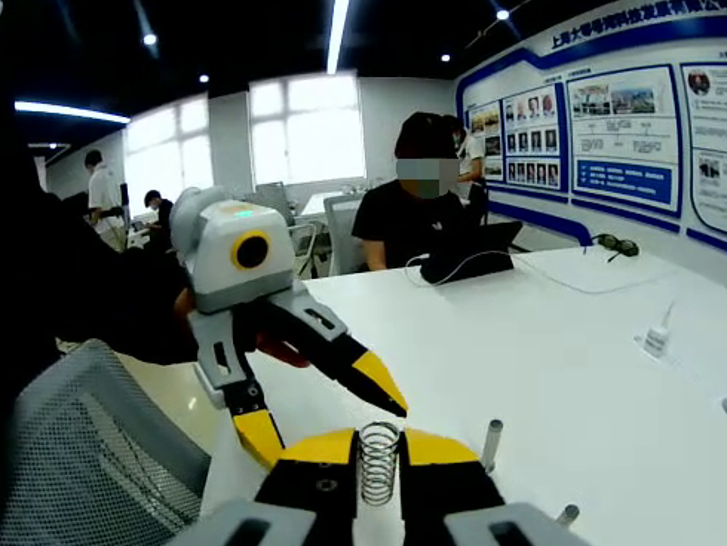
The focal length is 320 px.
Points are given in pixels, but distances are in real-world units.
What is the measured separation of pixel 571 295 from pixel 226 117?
16.717ft

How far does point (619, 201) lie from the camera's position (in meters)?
1.770

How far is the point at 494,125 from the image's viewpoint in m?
3.395

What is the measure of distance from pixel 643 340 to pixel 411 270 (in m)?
0.525

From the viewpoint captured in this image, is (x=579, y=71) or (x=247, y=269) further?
(x=579, y=71)

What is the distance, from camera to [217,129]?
13.705 ft

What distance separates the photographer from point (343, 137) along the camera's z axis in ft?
14.602

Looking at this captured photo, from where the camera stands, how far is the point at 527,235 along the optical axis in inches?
124.76

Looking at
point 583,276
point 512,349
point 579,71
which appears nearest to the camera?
point 512,349

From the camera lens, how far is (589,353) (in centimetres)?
33.8

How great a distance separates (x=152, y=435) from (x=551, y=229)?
331.7 cm

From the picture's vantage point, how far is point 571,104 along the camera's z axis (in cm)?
201.5

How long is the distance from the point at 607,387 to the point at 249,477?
399 millimetres

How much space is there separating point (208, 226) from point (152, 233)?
418.6cm

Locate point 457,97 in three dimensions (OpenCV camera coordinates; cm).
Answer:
(144.4, -279.4, 422.3)

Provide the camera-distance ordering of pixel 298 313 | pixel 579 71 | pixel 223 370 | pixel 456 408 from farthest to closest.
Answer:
pixel 579 71
pixel 456 408
pixel 298 313
pixel 223 370

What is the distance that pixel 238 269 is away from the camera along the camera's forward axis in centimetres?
18.7

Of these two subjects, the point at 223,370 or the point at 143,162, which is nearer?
the point at 223,370

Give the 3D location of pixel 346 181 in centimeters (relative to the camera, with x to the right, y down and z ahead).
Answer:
(-26.9, -139.9, 465.9)

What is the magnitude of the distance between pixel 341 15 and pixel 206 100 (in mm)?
2928

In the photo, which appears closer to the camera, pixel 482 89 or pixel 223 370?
pixel 223 370

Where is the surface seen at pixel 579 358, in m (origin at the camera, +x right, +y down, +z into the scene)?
(0.287, 0.113, 0.334)

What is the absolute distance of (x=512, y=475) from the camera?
202 mm
